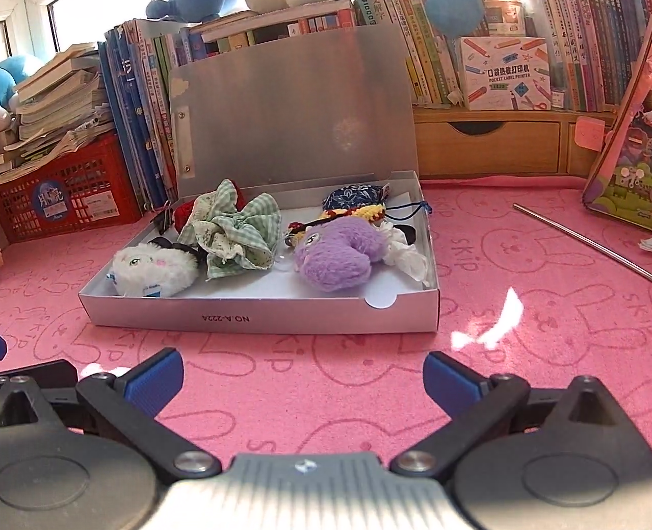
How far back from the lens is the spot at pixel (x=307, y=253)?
28.6 cm.
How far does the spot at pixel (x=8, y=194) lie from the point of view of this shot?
53.0 cm.
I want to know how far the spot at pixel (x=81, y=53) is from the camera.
38.9 cm.
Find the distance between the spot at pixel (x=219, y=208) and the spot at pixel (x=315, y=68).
21.0 cm.
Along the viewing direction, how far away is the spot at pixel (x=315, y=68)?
41.3 cm.
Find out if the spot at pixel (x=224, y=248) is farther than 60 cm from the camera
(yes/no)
No.
